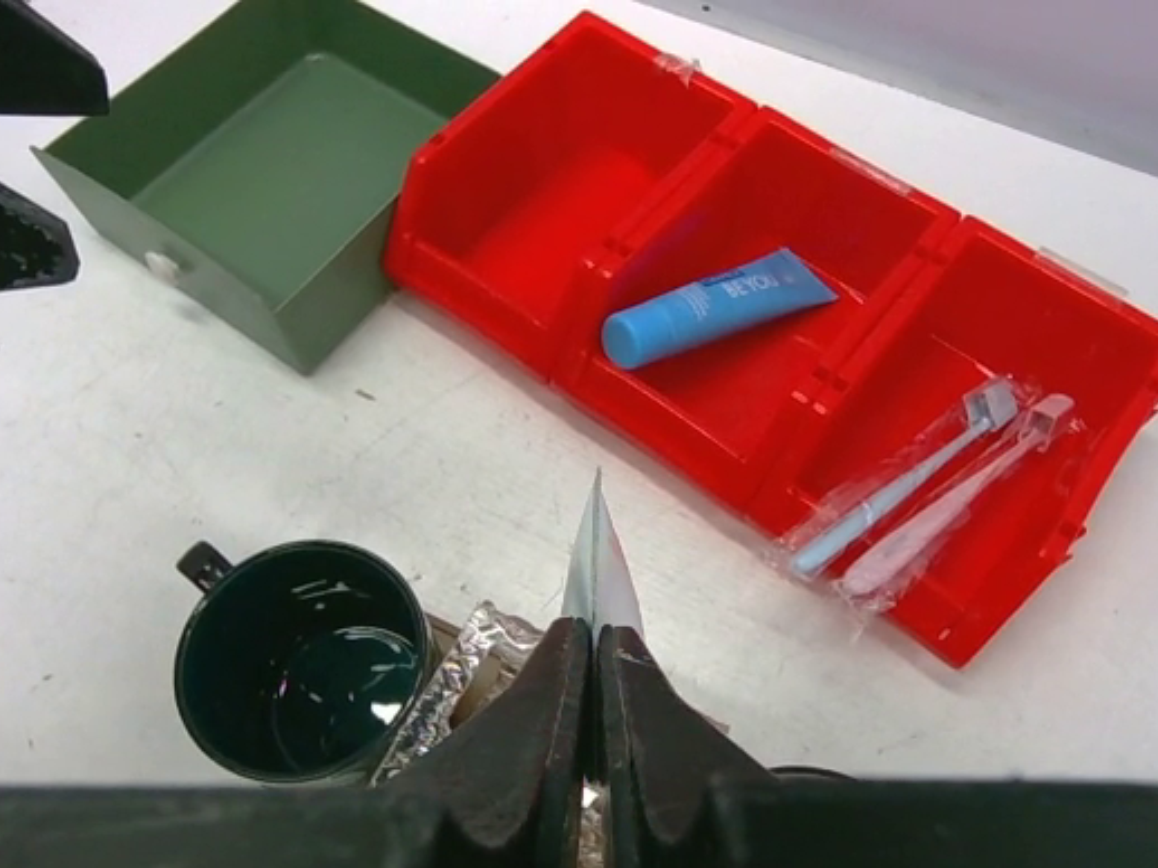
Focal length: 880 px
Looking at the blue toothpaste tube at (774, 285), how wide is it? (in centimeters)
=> 3.0 centimeters
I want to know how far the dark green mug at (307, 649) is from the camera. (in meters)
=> 0.382 meters
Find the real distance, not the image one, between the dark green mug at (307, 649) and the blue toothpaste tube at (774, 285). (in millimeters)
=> 295 millimeters
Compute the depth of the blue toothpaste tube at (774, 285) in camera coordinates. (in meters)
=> 0.463 meters
